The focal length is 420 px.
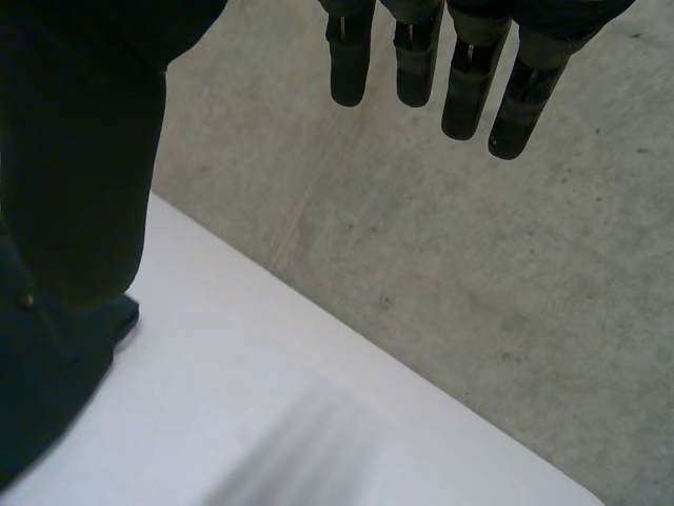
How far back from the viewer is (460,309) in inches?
25.79

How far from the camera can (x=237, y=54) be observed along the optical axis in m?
0.739

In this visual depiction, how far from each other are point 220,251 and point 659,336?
0.687 metres

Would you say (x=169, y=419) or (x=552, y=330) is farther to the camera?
(x=552, y=330)

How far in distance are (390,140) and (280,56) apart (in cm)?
24.6

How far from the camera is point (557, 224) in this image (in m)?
0.590

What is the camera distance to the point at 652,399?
1.888 ft

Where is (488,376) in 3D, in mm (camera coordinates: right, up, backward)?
(244, -201, -653)

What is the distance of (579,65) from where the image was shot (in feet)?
1.817

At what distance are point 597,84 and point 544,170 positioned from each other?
0.126 metres

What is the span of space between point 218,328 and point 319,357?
15.1 centimetres

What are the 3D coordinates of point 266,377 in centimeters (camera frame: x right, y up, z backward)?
(-8.0, -15.4, -49.7)

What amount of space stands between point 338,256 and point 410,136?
230mm

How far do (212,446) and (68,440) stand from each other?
11.5 centimetres

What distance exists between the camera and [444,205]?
2.112ft

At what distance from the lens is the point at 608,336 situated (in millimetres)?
585

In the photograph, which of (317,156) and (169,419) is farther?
(317,156)

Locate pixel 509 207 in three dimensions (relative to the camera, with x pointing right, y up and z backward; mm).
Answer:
(259, 63, -610)

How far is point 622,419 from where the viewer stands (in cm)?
59.2

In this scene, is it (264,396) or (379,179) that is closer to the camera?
(264,396)

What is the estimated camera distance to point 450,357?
2.200 ft
